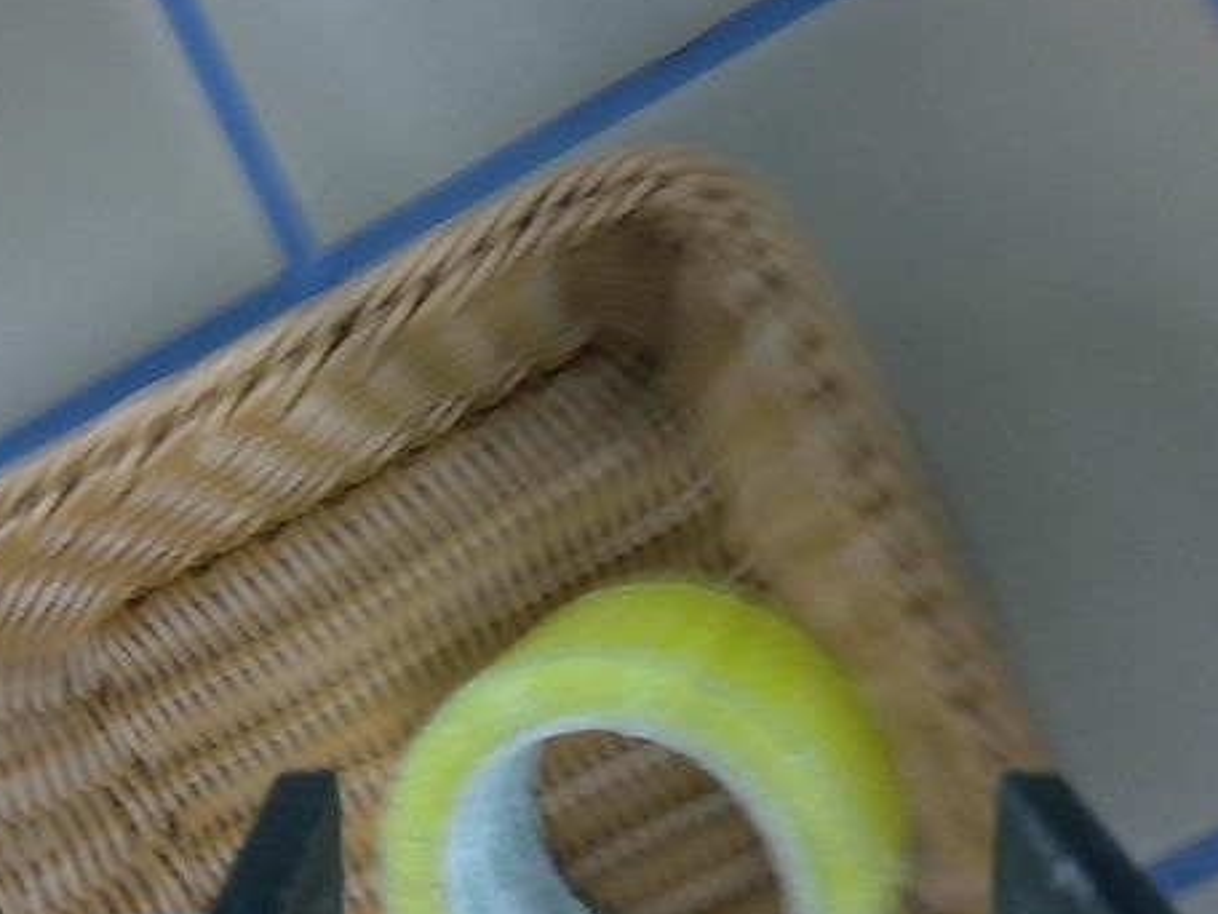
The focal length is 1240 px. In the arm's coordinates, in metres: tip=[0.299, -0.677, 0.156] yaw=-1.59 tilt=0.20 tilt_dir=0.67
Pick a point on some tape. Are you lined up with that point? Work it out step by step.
Tape: pixel (679, 666)
Going straight down, the gripper lands at: (689, 673)
Offset right in the picture ≈ -0.002 m
Offset up in the picture ≈ 0.001 m
Picture right, in the arm's axes = (cos(yaw), sin(yaw)) = (cos(-1.59), sin(-1.59)) = (-0.019, -1.000)
Picture up, in the arm's axes = (-sin(yaw), cos(yaw)) = (1.000, -0.019)
Move = offset right · picture right + offset up · picture up = -0.002 · (-0.019, -1.000) + 0.001 · (1.000, -0.019) = (0.001, 0.002) m
New position = tip + move = (0.299, -0.677) + (0.001, 0.002) = (0.300, -0.675) m
Distance to move = √(0.001² + 0.002²) = 0.002 m
Lined up (within 0.02 m)? 0.002 < 0.02, so yes
